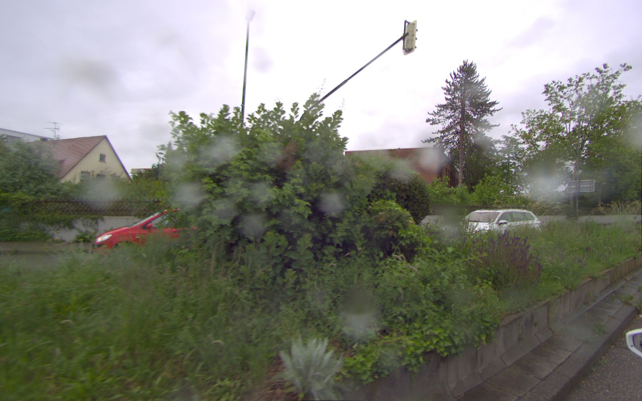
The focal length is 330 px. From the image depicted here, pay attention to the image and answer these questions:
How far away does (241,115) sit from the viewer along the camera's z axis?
354 centimetres

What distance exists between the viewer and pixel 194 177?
10.7 feet

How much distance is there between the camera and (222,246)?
131 inches

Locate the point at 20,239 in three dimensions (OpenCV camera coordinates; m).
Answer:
(-12.28, 1.41, 13.34)

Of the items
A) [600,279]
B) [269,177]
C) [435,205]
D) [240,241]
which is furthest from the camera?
[435,205]

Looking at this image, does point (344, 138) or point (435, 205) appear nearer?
point (344, 138)

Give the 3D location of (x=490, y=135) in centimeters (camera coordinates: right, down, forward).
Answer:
(2026, -787, 4005)

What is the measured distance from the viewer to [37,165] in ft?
50.1

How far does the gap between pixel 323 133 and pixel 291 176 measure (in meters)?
0.64

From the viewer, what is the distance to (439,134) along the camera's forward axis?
41.7 m

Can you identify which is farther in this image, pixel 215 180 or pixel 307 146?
pixel 307 146

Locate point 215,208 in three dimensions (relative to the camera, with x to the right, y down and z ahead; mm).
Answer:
(-1007, 49, 3067)

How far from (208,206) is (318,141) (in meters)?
1.40

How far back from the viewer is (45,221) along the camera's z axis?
1350 centimetres

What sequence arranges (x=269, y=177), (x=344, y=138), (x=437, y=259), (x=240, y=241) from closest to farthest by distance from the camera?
(x=240, y=241), (x=269, y=177), (x=344, y=138), (x=437, y=259)

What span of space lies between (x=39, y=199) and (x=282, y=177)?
15126mm

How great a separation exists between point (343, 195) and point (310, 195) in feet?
1.11

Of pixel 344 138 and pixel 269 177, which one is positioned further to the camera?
pixel 344 138

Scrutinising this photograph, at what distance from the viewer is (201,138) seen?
11.2 feet

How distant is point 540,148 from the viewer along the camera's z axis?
43.5 metres

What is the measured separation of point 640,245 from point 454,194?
1767cm

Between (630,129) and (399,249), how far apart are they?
4524 cm

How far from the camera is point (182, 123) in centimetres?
346
